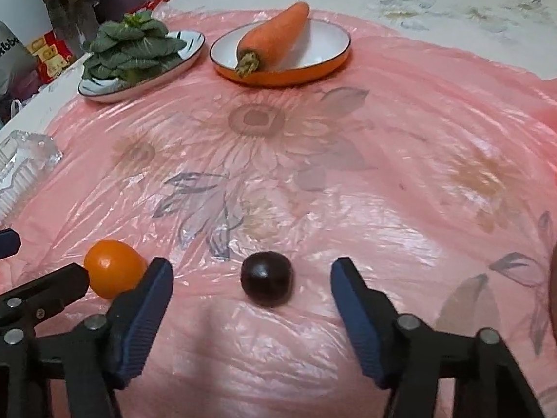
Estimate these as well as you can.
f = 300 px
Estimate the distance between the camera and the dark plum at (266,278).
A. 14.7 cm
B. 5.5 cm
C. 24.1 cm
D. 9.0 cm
A
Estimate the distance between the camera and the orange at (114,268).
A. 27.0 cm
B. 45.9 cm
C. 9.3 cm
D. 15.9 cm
D
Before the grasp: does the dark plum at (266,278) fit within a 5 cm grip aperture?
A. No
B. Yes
B
